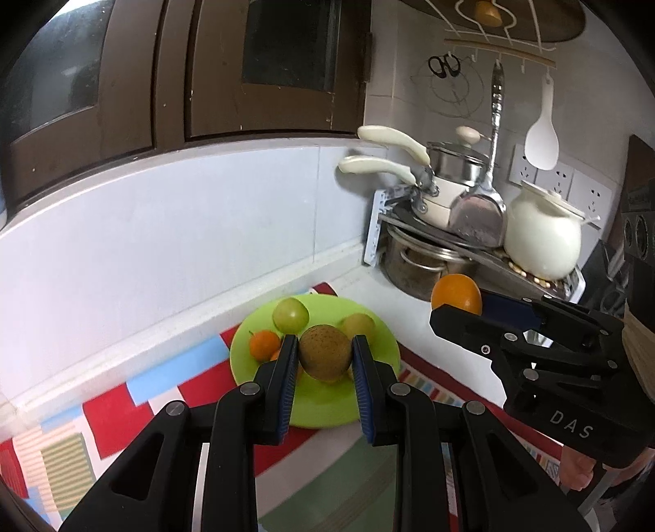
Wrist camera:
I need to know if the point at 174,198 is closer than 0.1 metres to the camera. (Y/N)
N.
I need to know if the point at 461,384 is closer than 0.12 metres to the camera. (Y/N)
N.
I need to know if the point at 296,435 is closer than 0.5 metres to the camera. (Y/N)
Y.
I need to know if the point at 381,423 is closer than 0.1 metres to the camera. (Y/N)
Y.
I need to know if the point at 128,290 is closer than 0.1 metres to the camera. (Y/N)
N.
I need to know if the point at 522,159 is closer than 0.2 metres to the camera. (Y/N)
N.
